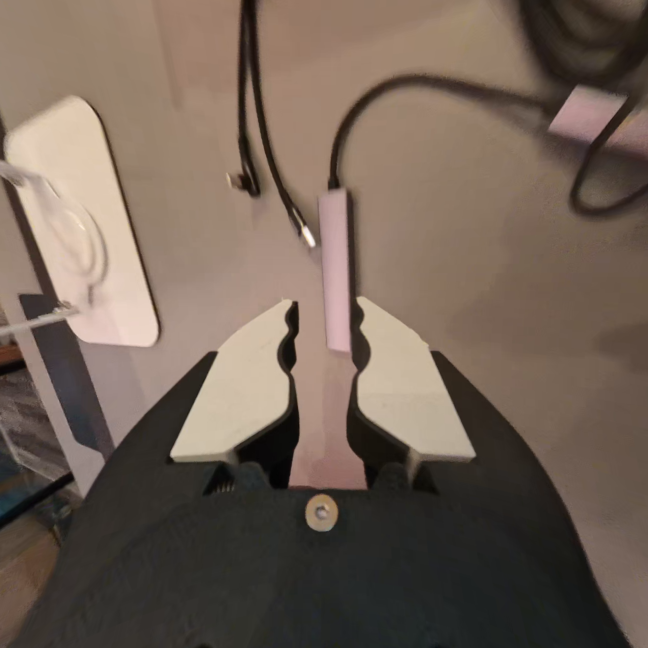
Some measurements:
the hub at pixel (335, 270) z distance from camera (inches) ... 7.0
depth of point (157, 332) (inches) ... 11.0
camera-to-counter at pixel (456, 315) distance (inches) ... 6.5
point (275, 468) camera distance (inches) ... 10.3
